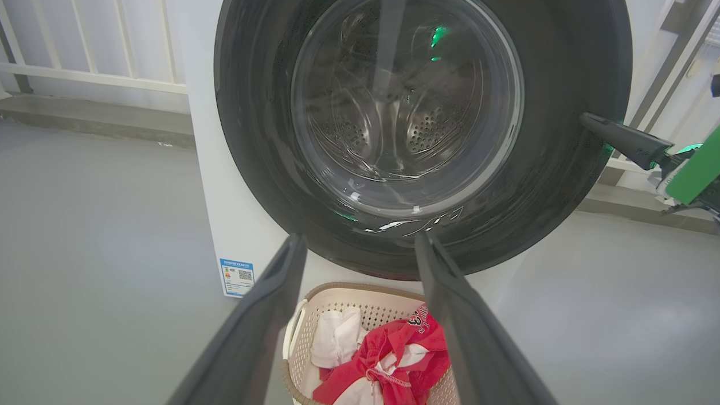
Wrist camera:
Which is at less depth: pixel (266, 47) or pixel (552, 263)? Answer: Pixel (266, 47)
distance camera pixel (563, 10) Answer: Roughly 31.8 centimeters
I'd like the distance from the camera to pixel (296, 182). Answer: Roughly 48.9 centimeters
